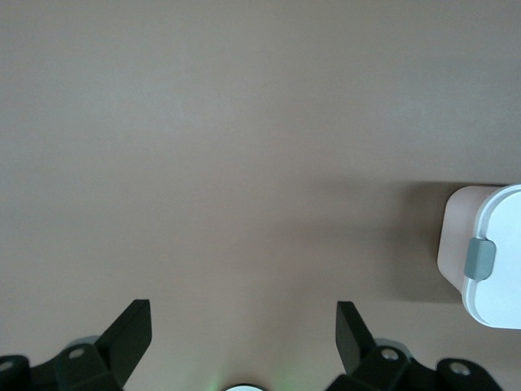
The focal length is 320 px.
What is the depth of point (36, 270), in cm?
66.0
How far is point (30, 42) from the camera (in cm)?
57.8
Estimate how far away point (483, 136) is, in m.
0.604
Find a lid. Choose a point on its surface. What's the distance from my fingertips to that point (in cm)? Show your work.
Where the fingertips would meet: at (243, 318), depth ≈ 16.4 cm
Lid: at (492, 266), depth ≈ 48.8 cm
Ahead = object depth − fingertip depth = 48.8 − 16.4 = 32.4 cm
Right of the fingertips ≈ 36.9 cm
Down from the fingertips ≈ 4.4 cm
Total distance = √(ahead² + right² + down²) = √(32.4² + 36.9² + 4.4²) = 49.3 cm
